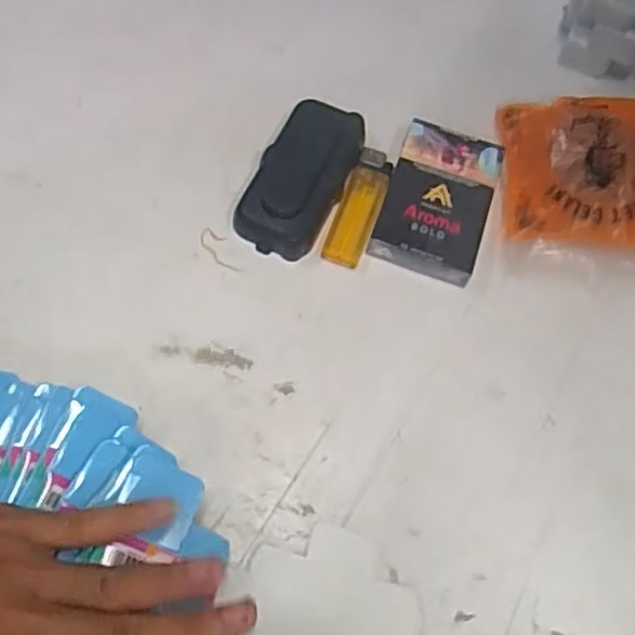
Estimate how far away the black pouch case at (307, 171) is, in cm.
44.3
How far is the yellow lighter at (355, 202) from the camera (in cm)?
43.9
